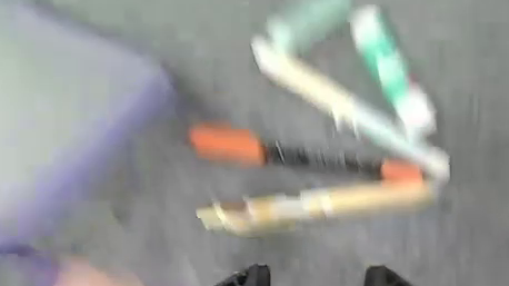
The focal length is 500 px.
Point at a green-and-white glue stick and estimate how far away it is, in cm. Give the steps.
Pixel: (375, 41)
Endpoints: (357, 10), (427, 134)
Apparent span = √((427 − 357)² + (134 − 10)²) = 142 px
Real span ≈ 10.2 cm
Depth = focal length × real span ÷ apparent span = 500 × 10.2 ÷ 142 = 35.9 cm
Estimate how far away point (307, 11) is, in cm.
35.4
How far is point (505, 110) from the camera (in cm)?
34.5
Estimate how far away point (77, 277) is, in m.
0.300
